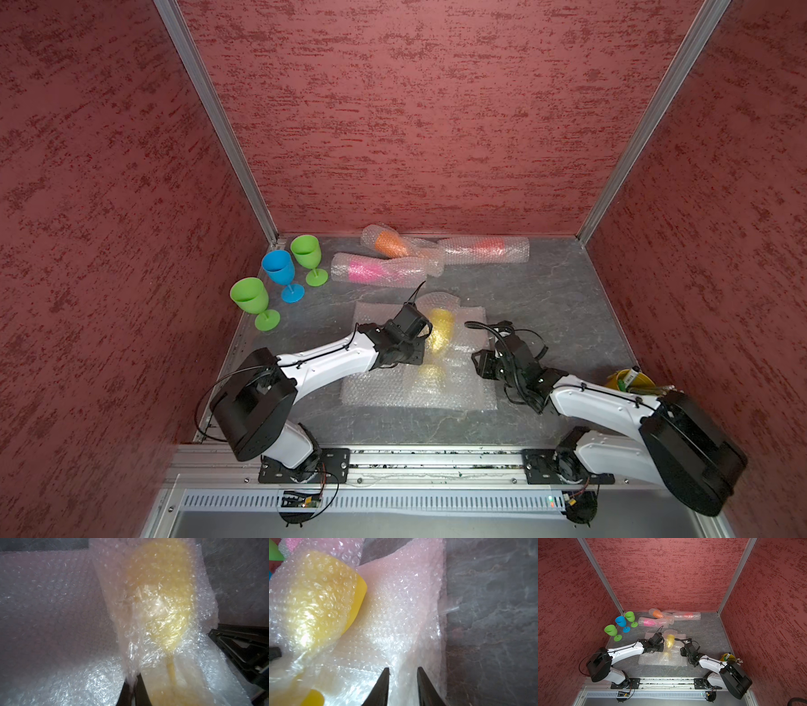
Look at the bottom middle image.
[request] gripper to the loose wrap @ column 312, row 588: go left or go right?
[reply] left
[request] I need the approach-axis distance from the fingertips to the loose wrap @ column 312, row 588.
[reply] 1.5 inches
